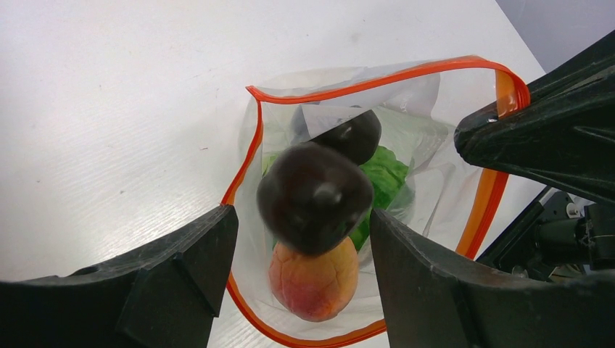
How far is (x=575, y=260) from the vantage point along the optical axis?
1.368ft

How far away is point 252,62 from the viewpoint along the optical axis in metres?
0.39

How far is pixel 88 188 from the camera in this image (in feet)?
0.97

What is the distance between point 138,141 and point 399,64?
0.36 m

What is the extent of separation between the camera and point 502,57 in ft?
1.77

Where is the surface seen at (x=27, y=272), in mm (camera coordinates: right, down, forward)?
(-244, 81, 266)

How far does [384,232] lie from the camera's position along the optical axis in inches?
4.67

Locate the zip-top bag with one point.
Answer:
(424, 98)

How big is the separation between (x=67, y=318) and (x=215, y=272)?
0.07m

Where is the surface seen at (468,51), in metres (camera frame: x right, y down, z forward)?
(0.258, -0.208, 0.515)

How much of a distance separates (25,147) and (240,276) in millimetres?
234

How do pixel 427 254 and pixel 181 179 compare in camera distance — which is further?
pixel 181 179

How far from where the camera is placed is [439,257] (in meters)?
0.09

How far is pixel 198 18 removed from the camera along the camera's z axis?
1.234 feet

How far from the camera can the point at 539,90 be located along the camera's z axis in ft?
0.39

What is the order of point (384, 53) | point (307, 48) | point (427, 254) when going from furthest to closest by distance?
point (384, 53) > point (307, 48) > point (427, 254)

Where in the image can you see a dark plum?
(313, 197)

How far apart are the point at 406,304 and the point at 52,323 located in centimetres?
8.1

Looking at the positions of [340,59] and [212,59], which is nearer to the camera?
[212,59]
